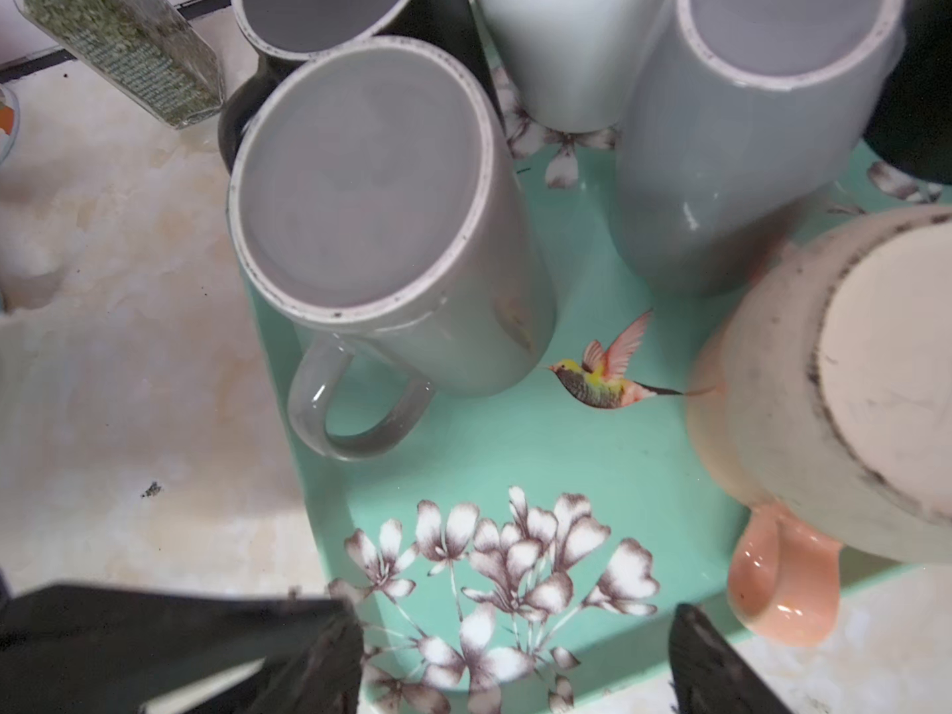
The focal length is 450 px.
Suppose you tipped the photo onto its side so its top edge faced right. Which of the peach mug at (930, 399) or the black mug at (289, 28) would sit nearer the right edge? the black mug
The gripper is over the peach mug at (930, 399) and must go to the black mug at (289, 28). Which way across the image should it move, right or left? left
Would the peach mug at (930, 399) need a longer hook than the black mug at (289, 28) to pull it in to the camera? no
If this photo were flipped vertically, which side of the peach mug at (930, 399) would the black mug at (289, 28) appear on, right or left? left
